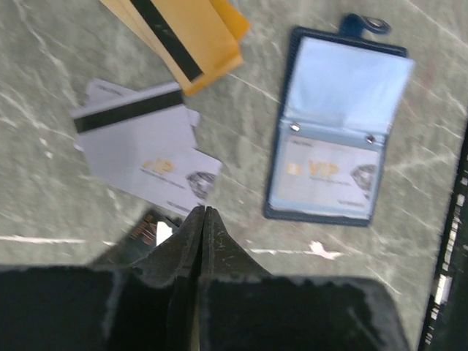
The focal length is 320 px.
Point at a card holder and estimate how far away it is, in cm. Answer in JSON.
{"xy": [348, 71], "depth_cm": 24.8}
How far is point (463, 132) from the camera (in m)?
0.293
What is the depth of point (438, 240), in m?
0.308
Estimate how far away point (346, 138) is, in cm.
27.2
